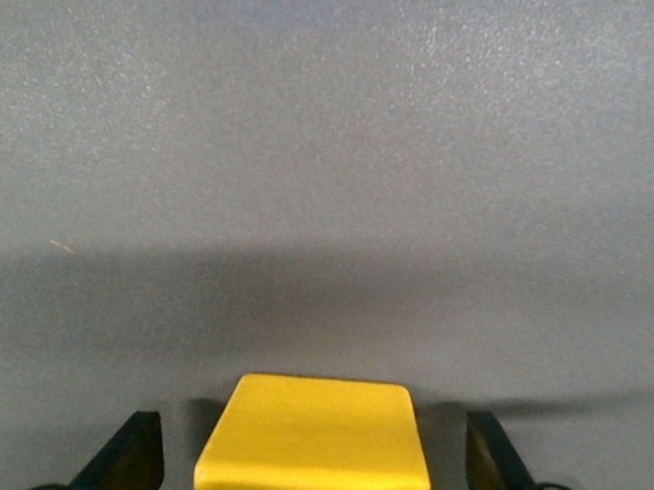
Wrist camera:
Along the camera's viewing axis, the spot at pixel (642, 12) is 5 inches out.
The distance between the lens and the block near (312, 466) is 4 inches.
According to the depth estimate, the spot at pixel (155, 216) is 6 inches from the camera.
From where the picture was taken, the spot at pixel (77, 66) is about 6 inches away.
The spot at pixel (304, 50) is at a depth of 6 inches.
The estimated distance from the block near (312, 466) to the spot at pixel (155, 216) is 3 inches.
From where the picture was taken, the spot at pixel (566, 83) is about 6 inches away.
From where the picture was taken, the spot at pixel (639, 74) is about 5 inches away.
